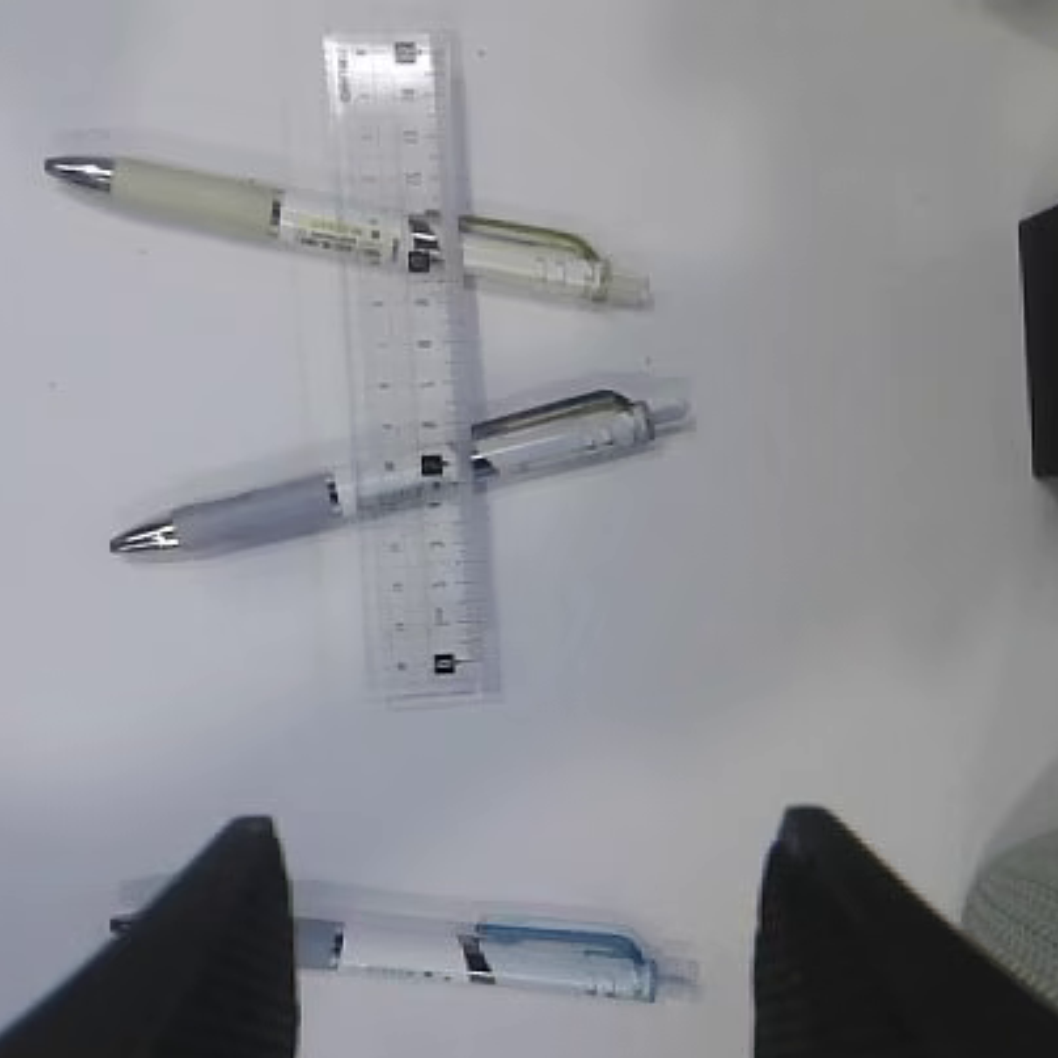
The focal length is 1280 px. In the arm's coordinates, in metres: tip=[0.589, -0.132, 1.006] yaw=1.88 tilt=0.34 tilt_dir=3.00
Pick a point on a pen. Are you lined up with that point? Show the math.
Pen: pixel (514, 255)
Going straight down, the gripper lands at: (377, 577)
Offset right in the image ≈ 0.036 m
Offset up in the image ≈ 0.082 m
Image right, in the arm's axes = (cos(yaw), sin(yaw)) = (cos(1.88), sin(1.88)) = (-0.304, 0.953)
Image up, in the arm's axes = (-sin(yaw), cos(yaw)) = (-0.953, -0.304)
Move = offset right × image right + offset up × image up = 0.036 × (-0.304, 0.953) + 0.082 × (-0.953, -0.304) = (-0.089, 0.009) m
Target = tip + move = (0.589, -0.132) + (-0.089, 0.009) = (0.500, -0.123) m
Length of the move = √((-0.089)² + 0.009²) = 0.089 m
Lined up (within 0.02 m)? 0.089 ≥ 0.02, so no
